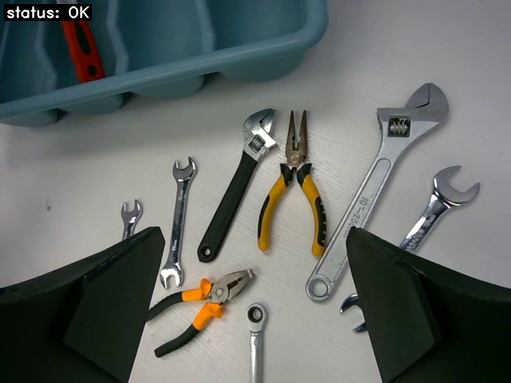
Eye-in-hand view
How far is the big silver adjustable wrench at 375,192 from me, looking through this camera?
313 millimetres
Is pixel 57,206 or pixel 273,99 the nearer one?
pixel 273,99
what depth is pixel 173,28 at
431 millimetres
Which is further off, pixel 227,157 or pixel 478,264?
pixel 227,157
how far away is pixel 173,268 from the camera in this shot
360 millimetres
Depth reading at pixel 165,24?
437 millimetres
